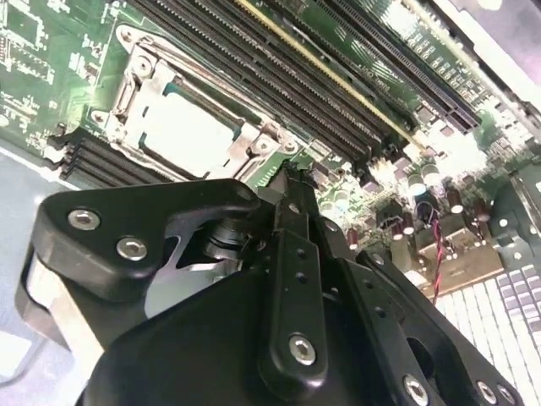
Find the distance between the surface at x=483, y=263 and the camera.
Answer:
~0.178 metres.
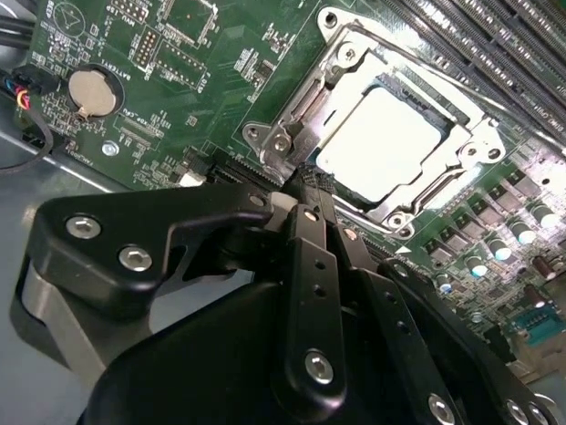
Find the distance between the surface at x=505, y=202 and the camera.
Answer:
~0.168 metres.
